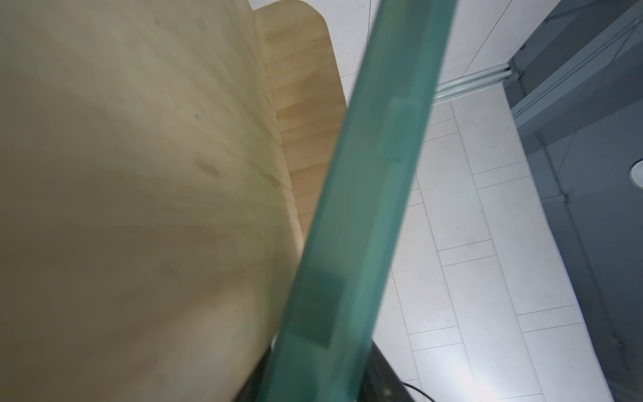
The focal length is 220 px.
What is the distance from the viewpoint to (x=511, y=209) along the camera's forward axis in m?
0.562

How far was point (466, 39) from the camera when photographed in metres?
0.451

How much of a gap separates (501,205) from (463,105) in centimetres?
26.2

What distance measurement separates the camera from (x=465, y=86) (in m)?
0.571

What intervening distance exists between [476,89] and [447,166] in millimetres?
196

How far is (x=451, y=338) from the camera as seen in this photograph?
562 millimetres

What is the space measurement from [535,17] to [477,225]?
0.406 m

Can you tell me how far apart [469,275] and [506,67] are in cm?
49.0

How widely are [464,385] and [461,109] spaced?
657mm

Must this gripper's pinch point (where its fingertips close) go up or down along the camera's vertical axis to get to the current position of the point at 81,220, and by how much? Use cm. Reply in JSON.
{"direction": "up", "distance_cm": 4.9}

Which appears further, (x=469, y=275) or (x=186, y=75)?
(x=469, y=275)

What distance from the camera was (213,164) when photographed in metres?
0.067

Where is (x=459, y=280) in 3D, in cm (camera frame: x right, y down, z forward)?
(37.2, 16.3, 57.0)

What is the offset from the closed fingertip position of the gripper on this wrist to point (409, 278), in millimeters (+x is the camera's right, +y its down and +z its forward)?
(255, 115, 496)

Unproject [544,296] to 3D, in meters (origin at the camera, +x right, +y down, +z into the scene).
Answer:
(0.550, 0.188, 0.533)

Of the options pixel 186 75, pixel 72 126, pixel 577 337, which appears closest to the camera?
pixel 72 126

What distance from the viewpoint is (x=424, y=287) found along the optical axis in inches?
22.95

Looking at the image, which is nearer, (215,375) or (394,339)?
(215,375)

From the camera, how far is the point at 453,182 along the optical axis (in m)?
0.592

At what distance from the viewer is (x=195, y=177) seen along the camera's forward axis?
2.33 inches

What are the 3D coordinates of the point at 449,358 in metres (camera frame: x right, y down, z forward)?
(0.342, 0.342, 0.559)

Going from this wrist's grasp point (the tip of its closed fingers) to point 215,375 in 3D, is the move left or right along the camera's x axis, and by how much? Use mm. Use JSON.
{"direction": "left", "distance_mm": 27}

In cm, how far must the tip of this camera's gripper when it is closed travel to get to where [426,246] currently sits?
58.0

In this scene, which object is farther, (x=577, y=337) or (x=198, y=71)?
(x=577, y=337)

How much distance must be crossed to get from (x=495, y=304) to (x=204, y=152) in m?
0.721

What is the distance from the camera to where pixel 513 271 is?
0.550 metres

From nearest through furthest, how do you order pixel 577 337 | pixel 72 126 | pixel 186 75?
1. pixel 72 126
2. pixel 186 75
3. pixel 577 337
